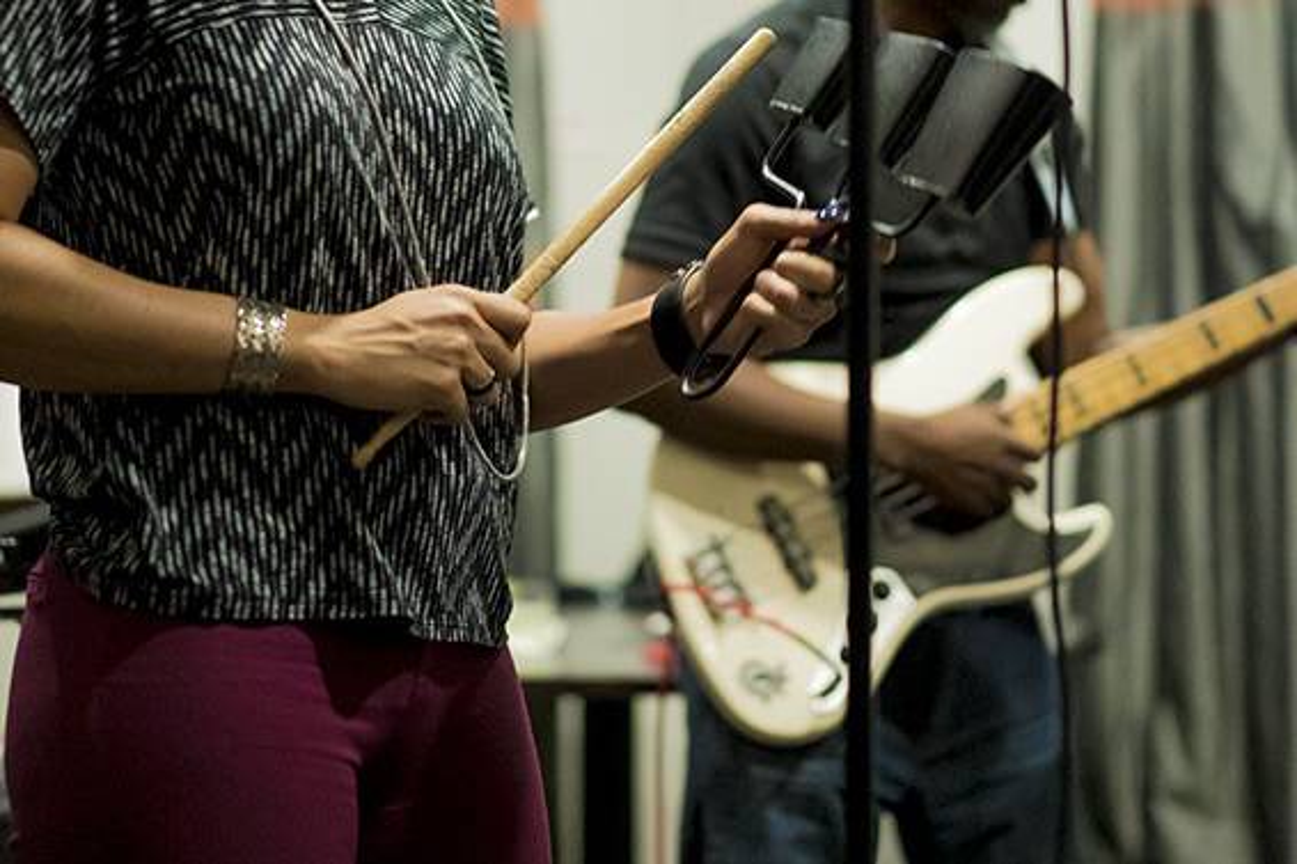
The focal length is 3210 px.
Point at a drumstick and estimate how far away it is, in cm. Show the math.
Pixel: (612, 198)
Edge pixels: (356, 464), (773, 33)
Size in the image = √((773 − 356)² + (464 − 33)²) = 600 px
Real size ≈ 38.4 cm
Depth = focal length × real size ÷ size in the image = 3210 × 38.4 ÷ 600 = 205.4 cm
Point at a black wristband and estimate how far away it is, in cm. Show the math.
Pixel: (674, 321)
Edge pixels: (672, 370), (679, 269)
Size in the image = √((679 − 672)² + (370 − 269)²) = 101 px
Real size ≈ 6.8 cm
Depth = focal length × real size ÷ size in the image = 3210 × 6.8 ÷ 101 = 216.1 cm
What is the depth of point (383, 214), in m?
2.010
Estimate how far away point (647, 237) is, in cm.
282.1
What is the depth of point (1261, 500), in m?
3.802
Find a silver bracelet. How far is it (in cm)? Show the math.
Pixel: (257, 347)
Edge pixels: (250, 393), (262, 301)
Size in the image = √((262 − 250)² + (393 − 301)²) = 93 px
Real size ≈ 5.6 cm
Depth = focal length × real size ÷ size in the image = 3210 × 5.6 ÷ 93 = 193.3 cm
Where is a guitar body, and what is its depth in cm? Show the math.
Pixel: (796, 548)
Edge pixels: (695, 668), (1080, 301)
Size in the image = √((1080 − 695)² + (668 − 301)²) = 532 px
Real size ≈ 48.4 cm
Depth = focal length × real size ÷ size in the image = 3210 × 48.4 ÷ 532 = 292.0 cm
